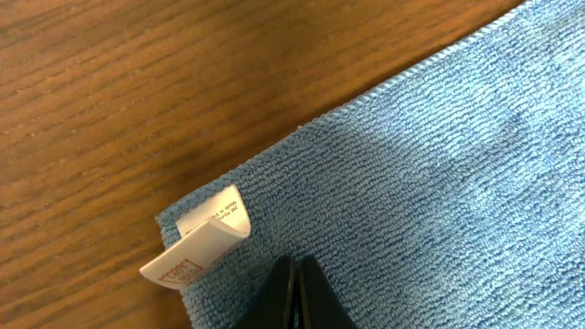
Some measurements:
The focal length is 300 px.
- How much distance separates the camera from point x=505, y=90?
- Somewhere near 0.107 m.
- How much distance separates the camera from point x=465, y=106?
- Somewhere near 0.106 m.
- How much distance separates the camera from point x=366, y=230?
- Somewhere near 0.101 m.
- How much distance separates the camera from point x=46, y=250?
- Somewhere near 0.101 m.
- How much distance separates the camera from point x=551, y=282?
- Somewhere near 0.098 m.
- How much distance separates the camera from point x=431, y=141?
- Somewhere near 0.105 m.
